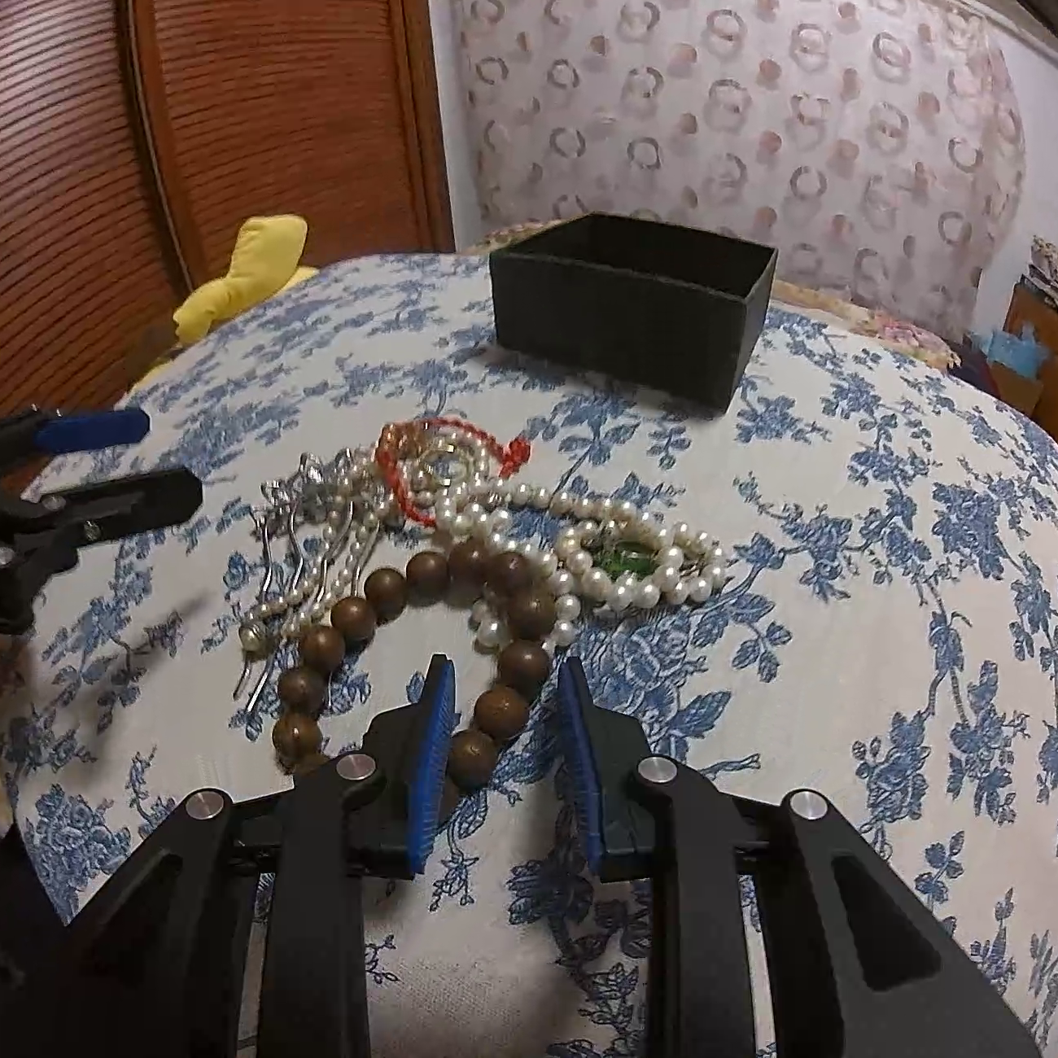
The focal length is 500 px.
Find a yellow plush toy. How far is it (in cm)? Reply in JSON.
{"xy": [248, 269], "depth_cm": 52.1}
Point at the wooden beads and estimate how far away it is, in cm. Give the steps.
Pixel: (500, 713)
Edge pixels: (479, 697), (522, 729)
Size in pixels = sqrt((522 - 479)**2 + (729 - 697)**2) = 54 px
Physical size ~ 1.4 cm
Distance = focal length * physical size / size in pixels = 500 * 1.4 / 54 = 13.0 cm
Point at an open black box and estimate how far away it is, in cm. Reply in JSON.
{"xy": [631, 300], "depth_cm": 19.8}
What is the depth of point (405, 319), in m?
0.30
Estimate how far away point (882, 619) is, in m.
0.13
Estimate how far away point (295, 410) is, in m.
0.24
